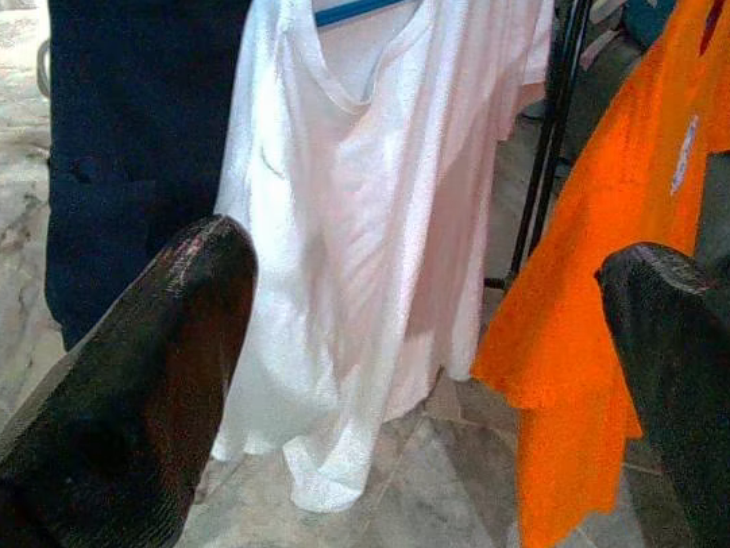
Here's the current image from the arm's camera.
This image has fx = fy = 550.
d(pixel (68, 288), the white shirt at (370, 203)) ... 236mm.
the white shirt at (370, 203) distance to camera ... 470mm.
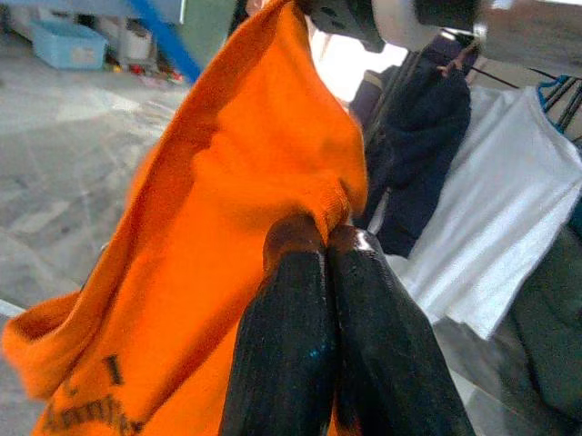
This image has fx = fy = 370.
d(pixel (215, 220), the white shirt at (499, 218)) ... 716mm.
pixel (138, 291) distance to camera ... 145mm.
